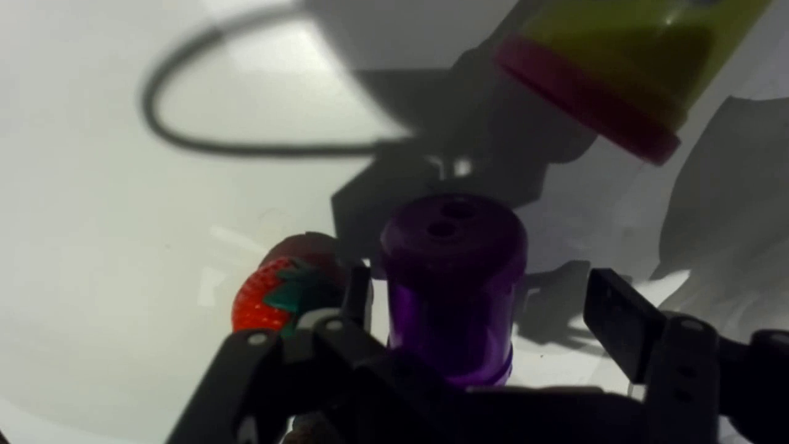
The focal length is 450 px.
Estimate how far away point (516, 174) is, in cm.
15.4
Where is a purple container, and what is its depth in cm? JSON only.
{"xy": [453, 238], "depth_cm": 13.0}
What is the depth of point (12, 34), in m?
0.143
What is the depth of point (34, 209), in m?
0.179
